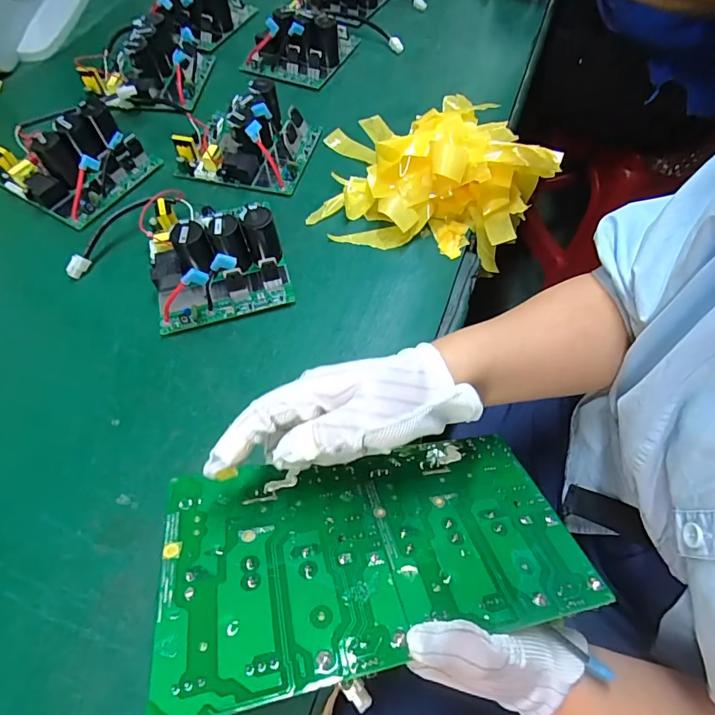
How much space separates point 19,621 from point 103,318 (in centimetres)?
23.4

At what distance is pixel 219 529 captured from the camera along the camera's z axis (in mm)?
283

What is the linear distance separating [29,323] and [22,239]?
0.12m

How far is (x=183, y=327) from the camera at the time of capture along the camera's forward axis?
42.0 cm

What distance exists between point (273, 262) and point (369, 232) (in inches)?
4.53

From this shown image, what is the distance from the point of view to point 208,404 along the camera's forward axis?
39.1 cm

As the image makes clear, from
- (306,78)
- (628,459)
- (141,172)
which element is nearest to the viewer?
(628,459)

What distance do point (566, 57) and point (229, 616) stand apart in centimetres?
91.2

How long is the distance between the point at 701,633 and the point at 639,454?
0.326 feet

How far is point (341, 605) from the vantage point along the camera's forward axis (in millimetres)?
251

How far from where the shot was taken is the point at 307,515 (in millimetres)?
295

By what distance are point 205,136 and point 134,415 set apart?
0.34m

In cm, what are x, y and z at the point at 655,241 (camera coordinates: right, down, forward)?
(19.3, -7.5, 28.6)

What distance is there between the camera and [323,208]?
0.49 metres

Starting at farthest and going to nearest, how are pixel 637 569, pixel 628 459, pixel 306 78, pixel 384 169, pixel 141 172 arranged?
pixel 306 78 → pixel 141 172 → pixel 384 169 → pixel 637 569 → pixel 628 459

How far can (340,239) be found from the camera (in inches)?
18.64

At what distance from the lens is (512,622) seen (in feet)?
0.81

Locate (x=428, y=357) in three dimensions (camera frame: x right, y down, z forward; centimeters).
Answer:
(4.5, 0.0, 28.6)

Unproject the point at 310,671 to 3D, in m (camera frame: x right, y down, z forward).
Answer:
(-0.021, 0.148, 0.226)

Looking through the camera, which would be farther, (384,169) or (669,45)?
(669,45)

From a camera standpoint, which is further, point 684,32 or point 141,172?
point 684,32

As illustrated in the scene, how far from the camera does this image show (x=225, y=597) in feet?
0.82

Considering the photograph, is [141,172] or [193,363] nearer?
[193,363]
